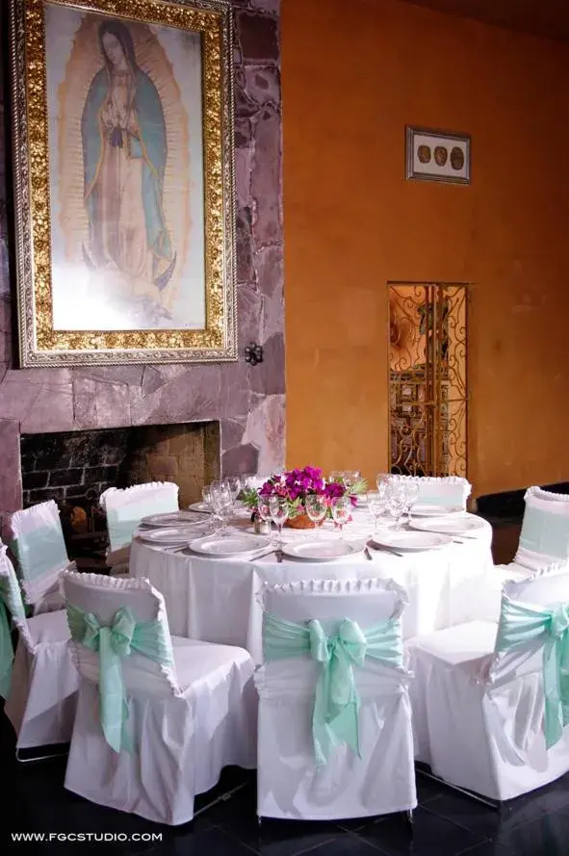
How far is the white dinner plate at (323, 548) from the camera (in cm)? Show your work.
Opposite edges: (281, 550), (366, 547)
Real size ≈ 31.9 cm
Apparent size = √((366 - 281)² + (550 - 547)²) = 85 px
Focal length ≈ 980 px
Distance = focal length · real size / apparent size = 980 · 31.9 / 85 = 367.8 cm
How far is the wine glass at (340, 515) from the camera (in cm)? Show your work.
Opposite edges: (335, 498), (341, 531)
Real size ≈ 13.3 cm
Apparent size = √((341 - 335)² + (531 - 498)²) = 34 px
Distance = focal length · real size / apparent size = 980 · 13.3 / 34 = 383.4 cm
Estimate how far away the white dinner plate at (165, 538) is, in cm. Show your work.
Opposite edges: (135, 537), (195, 537)
Real size ≈ 24.0 cm
Apparent size = 195 - 135 = 60 px
Distance = focal length · real size / apparent size = 980 · 24.0 / 60 = 392.0 cm
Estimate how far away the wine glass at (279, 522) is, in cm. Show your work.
Opposite edges: (278, 497), (278, 550)
Real size ≈ 20.3 cm
Apparent size = 550 - 497 = 53 px
Distance = focal length · real size / apparent size = 980 · 20.3 / 53 = 375.4 cm
